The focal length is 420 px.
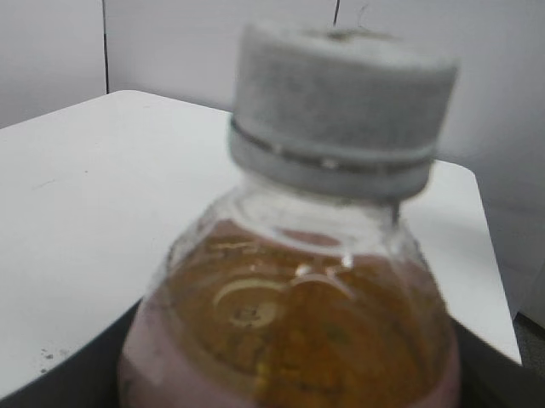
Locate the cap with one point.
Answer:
(337, 105)

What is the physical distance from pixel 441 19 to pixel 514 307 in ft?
1.53

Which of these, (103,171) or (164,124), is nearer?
(103,171)

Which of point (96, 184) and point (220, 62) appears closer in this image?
point (96, 184)

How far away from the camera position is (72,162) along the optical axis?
1.539ft

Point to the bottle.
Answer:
(289, 323)

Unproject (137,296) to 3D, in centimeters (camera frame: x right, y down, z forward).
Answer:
(-9.7, 7.7, 30.3)

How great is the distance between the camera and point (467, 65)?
559 mm

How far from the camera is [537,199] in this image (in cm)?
60.0

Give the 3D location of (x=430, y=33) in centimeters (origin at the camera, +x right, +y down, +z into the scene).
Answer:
(20.9, -20.7, 55.8)

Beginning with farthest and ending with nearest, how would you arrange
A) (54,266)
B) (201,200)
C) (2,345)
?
(201,200), (54,266), (2,345)

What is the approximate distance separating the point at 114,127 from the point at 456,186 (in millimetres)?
460

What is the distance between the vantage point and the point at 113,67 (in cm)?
73.6

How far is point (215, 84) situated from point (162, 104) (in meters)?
0.09

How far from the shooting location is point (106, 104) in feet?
2.11

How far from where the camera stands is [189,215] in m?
0.41

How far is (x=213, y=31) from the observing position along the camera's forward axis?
65.0cm

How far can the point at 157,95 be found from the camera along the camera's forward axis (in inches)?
28.30

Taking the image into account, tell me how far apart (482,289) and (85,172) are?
40.6 cm
